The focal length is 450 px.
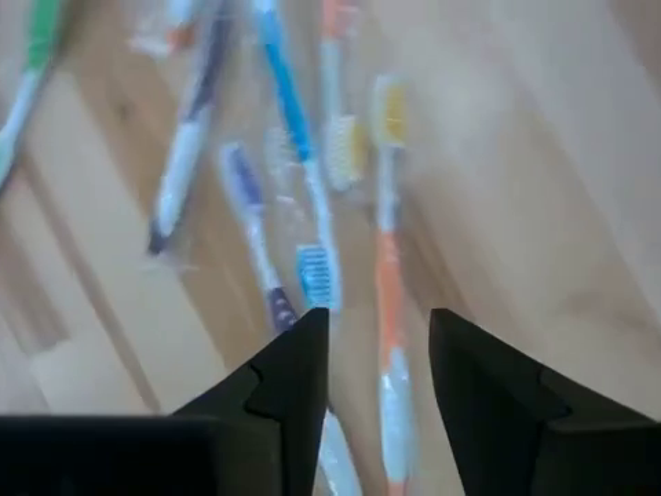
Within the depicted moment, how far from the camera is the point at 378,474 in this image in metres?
0.199

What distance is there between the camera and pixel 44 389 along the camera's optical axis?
0.213m

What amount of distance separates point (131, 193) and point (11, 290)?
0.247 ft

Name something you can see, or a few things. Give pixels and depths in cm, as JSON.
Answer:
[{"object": "orange brush", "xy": [386, 262], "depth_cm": 19.6}]

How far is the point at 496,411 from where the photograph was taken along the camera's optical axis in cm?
6.9

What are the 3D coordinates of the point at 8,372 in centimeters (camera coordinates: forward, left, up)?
(21.4, 15.4, -6.0)

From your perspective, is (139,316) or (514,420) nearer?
(514,420)

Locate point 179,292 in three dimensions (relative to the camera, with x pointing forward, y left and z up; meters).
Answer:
(0.205, 0.069, -0.020)

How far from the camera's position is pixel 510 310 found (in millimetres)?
192

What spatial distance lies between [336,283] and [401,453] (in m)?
0.081

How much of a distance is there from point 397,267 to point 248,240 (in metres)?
0.067

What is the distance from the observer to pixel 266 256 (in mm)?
200

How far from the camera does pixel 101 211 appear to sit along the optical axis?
8.16 inches

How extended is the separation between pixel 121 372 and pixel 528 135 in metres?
0.211

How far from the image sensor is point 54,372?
0.212 meters

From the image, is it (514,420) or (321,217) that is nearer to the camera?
(514,420)

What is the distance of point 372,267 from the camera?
19.6cm
